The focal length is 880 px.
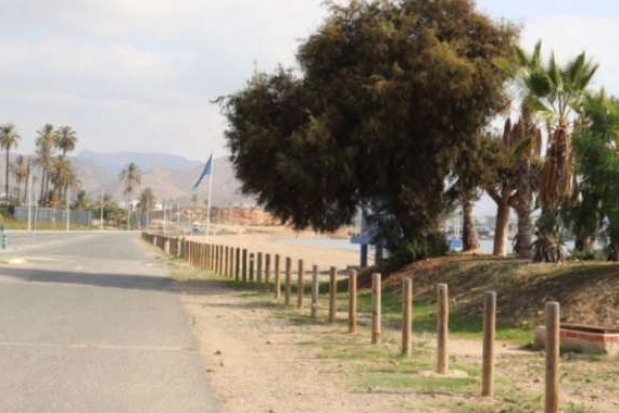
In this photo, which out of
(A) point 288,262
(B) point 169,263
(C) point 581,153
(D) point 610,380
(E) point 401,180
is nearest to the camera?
(D) point 610,380

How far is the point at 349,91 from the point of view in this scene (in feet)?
77.8

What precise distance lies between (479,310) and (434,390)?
27.8 ft

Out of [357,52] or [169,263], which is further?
[169,263]

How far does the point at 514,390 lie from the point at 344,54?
54.3 ft

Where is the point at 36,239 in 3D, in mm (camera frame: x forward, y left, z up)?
(71124, 22045, -2673)

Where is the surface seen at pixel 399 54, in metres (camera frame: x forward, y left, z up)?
(23.91, -2.42, 4.10)

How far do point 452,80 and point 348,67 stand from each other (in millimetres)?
3256

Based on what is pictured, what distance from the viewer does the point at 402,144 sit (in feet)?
78.3

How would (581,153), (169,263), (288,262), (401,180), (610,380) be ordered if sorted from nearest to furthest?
(610,380)
(581,153)
(288,262)
(401,180)
(169,263)

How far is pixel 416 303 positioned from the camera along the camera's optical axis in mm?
20458

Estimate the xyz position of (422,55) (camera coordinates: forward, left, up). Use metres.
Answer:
(23.29, -2.99, 3.96)

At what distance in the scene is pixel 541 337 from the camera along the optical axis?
13.1 m

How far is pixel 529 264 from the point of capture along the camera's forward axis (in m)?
19.5

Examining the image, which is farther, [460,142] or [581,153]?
[460,142]

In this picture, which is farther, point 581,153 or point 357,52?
point 357,52

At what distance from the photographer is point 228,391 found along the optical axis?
9062 millimetres

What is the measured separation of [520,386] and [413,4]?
54.4ft

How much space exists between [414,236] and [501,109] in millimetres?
4390

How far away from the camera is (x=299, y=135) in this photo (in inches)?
897

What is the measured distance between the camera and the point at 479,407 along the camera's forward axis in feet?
28.0

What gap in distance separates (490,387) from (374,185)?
16685 mm

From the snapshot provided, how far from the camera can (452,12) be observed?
80.9 feet
